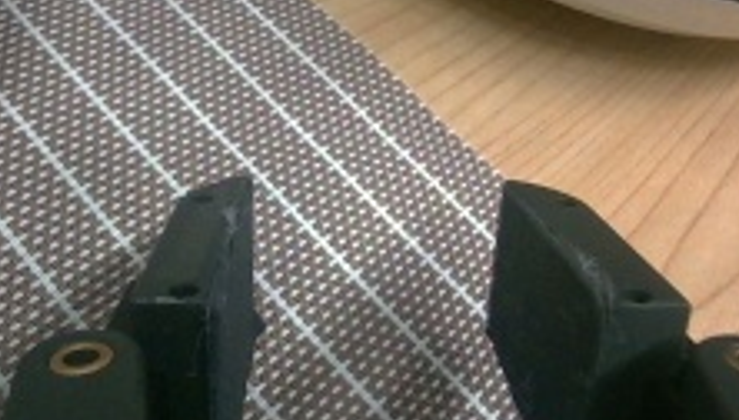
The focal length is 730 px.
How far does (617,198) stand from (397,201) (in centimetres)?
4.6

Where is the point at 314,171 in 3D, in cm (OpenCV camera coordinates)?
(-1.0, -0.7, 12.7)

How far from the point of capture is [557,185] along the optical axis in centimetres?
14.3

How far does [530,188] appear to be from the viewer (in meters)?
0.09

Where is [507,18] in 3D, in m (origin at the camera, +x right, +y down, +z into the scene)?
(0.030, -0.043, 0.164)

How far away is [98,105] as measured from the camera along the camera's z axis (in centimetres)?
12.0

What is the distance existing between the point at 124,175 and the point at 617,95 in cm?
10.6

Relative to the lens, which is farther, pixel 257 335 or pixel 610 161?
pixel 610 161

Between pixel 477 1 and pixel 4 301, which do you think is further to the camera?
pixel 477 1

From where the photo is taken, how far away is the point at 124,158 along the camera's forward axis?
4.60 inches

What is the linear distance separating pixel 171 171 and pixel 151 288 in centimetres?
5.2

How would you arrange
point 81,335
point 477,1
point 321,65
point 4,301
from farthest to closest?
point 477,1 → point 321,65 → point 4,301 → point 81,335

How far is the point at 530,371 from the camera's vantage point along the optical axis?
3.50 inches

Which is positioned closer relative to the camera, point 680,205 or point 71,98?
point 71,98

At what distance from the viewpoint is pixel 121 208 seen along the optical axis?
11.2cm

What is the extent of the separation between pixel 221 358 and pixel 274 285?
0.04 meters

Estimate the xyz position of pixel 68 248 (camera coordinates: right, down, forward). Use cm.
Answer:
(-4.6, 0.6, 10.6)

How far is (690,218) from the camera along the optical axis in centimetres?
14.8

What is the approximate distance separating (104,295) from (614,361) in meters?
0.07

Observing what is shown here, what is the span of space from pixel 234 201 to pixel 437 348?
46 millimetres

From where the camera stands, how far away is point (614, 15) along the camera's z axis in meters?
0.14

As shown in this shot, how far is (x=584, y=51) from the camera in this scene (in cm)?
16.6

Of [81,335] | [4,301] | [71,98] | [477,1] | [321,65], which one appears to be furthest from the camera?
[477,1]
